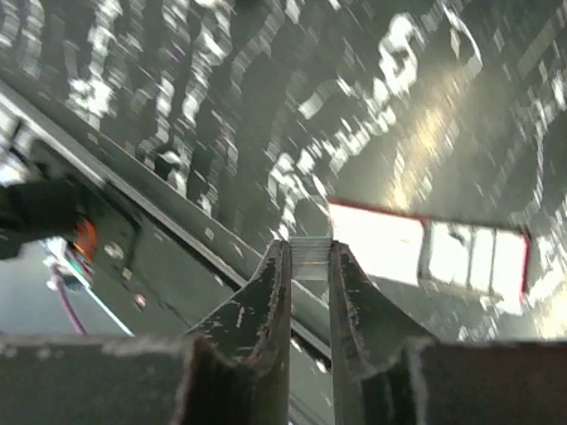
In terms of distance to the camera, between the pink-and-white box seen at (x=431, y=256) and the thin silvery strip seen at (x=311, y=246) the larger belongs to the pink-and-white box.
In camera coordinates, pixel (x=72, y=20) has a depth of 20 in.
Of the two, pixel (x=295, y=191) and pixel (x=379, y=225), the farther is pixel (x=295, y=191).
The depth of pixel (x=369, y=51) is 12 in.
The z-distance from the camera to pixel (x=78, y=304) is 22 in.
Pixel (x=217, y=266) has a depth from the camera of 17 in.
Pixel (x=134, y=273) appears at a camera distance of 19 in.
